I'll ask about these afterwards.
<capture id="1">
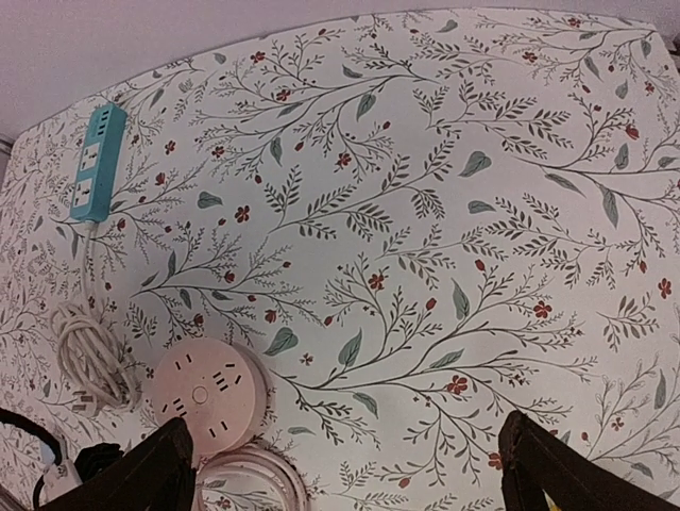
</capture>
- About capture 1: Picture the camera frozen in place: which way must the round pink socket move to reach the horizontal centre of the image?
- right
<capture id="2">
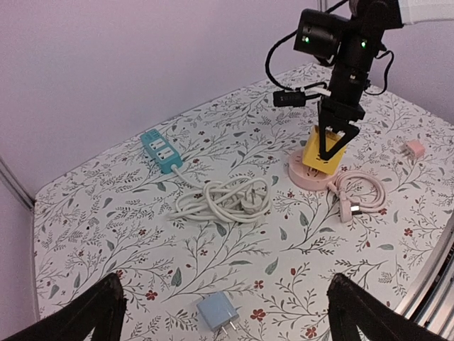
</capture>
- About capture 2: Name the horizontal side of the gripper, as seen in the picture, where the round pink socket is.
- right
